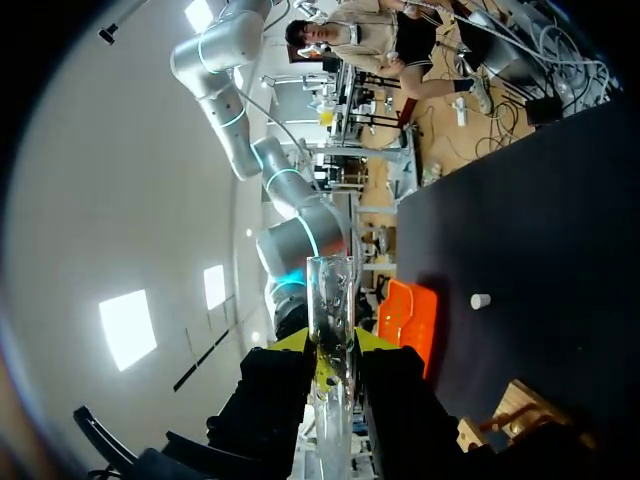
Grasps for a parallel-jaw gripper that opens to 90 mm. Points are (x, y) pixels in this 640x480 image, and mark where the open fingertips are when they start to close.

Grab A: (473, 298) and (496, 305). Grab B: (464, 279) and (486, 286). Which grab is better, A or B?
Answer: A

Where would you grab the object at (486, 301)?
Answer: [[483, 286], [485, 314]]

